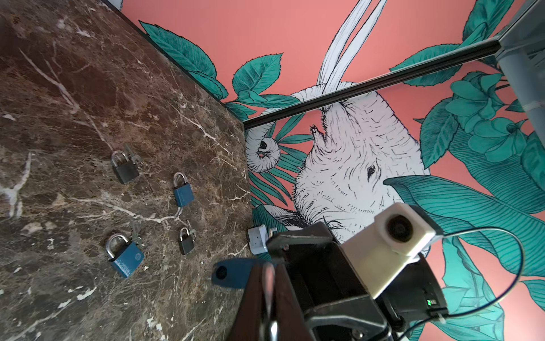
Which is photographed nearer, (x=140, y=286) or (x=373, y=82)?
(x=140, y=286)

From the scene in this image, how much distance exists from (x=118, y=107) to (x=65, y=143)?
0.10 meters

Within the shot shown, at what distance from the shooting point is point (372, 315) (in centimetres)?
14.5

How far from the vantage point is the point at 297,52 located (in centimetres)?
59.8

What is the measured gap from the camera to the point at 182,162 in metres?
0.47

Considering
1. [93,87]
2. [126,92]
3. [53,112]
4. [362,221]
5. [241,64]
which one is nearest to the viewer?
[53,112]

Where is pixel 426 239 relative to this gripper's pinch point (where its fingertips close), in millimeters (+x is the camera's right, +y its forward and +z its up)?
(124, 54, -3)

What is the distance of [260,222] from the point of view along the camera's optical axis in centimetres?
84.5

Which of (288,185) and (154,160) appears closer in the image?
(154,160)

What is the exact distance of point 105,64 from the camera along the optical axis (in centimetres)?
33.6

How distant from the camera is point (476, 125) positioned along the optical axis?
0.64m

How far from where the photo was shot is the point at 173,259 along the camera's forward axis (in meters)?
0.39

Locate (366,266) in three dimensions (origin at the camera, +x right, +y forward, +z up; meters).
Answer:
(0.097, 0.185, -0.093)

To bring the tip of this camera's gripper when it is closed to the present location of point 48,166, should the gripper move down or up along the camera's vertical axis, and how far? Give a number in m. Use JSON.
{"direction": "up", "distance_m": 0.048}

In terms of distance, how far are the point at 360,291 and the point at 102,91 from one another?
447 mm

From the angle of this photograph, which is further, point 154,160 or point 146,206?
point 154,160

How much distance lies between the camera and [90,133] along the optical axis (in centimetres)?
29.4

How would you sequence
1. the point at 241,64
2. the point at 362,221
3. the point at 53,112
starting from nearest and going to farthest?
the point at 53,112 < the point at 241,64 < the point at 362,221

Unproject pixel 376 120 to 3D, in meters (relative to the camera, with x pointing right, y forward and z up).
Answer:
(0.431, 0.750, 0.160)

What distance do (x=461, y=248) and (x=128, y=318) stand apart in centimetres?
86.5

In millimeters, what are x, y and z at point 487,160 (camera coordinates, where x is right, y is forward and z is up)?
(699, 605, 10)

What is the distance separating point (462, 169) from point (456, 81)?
0.30m

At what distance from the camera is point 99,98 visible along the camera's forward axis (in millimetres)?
316

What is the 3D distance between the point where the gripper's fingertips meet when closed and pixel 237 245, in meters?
0.57

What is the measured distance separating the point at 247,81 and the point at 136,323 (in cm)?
64.9

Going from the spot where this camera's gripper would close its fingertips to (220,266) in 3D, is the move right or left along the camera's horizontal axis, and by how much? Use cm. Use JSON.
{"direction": "left", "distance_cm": 2.6}

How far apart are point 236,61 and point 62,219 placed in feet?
1.73
